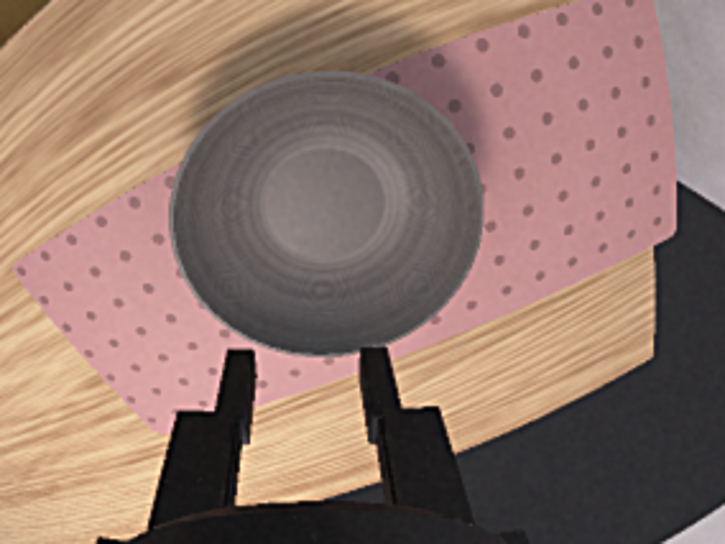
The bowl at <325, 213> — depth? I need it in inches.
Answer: roughly 11.5 in
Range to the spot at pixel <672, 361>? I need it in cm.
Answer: roughly 151.8 cm
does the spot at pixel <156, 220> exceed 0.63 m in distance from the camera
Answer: nope
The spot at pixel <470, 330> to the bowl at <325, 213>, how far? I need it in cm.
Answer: roughly 16.2 cm
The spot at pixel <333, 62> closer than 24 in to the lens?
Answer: yep
